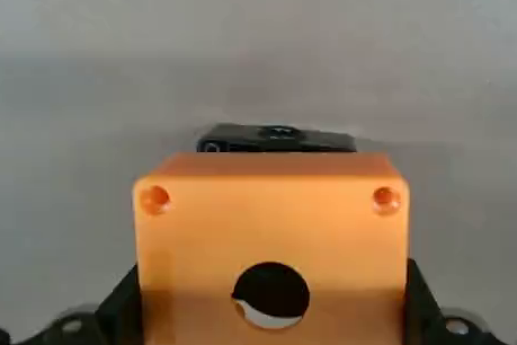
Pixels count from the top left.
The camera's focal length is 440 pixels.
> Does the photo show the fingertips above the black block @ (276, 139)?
No.
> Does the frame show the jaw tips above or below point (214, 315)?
In the frame, the jaw tips are above point (214, 315).
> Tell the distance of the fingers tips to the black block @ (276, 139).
My estimate: 6.0 cm.
